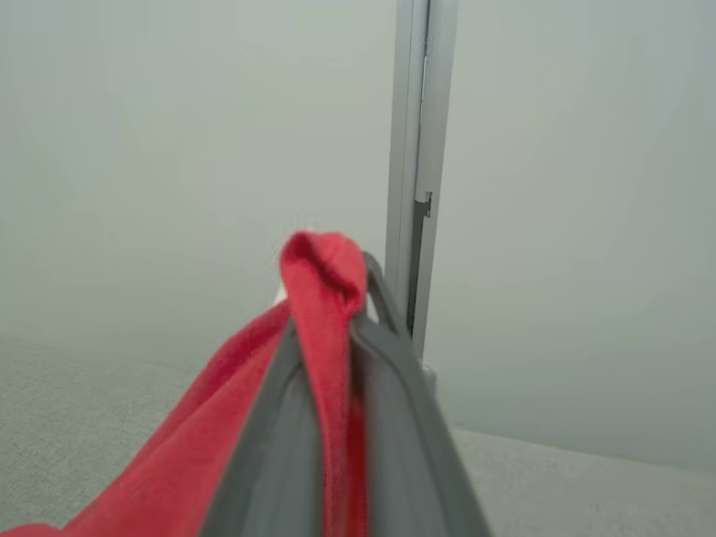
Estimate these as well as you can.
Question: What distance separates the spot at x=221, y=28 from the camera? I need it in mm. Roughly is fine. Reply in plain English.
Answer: Somewhere near 565 mm.

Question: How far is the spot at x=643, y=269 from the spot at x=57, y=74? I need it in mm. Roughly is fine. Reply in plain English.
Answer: About 869 mm, straight-line.

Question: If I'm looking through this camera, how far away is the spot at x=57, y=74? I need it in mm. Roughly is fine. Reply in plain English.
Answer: About 657 mm.

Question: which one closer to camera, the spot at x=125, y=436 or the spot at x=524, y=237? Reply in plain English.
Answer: The spot at x=125, y=436 is nearer the lens.

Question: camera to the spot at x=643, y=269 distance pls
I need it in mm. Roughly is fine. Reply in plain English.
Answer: 535 mm from the camera.

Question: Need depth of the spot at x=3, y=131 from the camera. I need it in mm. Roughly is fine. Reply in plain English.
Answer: Estimated at 727 mm.

